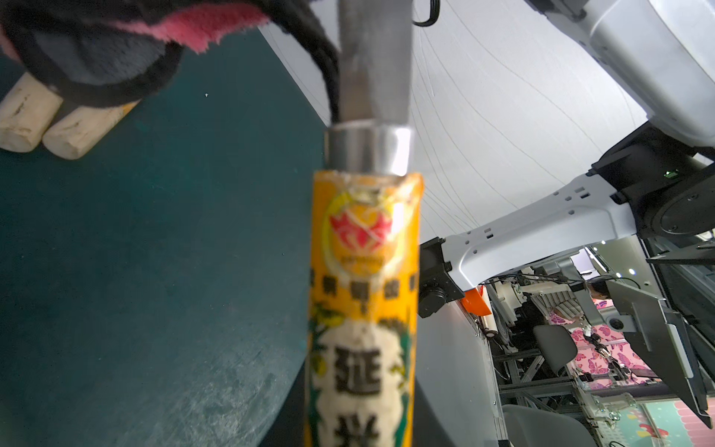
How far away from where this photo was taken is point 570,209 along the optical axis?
0.925 ft

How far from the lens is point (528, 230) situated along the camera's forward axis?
0.986 ft

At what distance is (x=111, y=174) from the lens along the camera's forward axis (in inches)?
8.31

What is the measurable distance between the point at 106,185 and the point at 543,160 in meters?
0.702

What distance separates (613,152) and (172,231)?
18.31 inches

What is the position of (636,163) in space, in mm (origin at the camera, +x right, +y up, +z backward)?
(296, 53, -262)

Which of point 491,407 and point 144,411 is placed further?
point 491,407

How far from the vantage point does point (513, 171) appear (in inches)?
22.20

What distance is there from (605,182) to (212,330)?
427mm

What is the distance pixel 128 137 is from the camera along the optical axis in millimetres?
234

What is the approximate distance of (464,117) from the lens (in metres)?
0.541

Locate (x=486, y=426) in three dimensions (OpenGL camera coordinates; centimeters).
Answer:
(29.9, -44.5, -56.7)

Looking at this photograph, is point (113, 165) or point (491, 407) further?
point (491, 407)

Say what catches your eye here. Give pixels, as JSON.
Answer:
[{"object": "grey blade", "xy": [373, 58]}]

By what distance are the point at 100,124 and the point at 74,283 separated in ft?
0.387

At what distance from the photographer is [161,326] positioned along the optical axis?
0.196 m

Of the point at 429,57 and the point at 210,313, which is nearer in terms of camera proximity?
the point at 210,313

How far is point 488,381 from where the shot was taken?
2.296 feet
